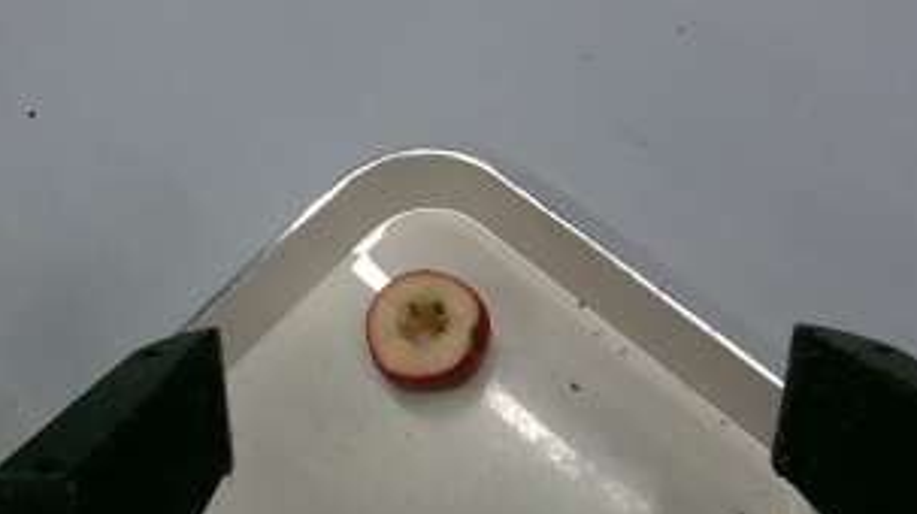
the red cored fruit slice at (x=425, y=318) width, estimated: 28 mm
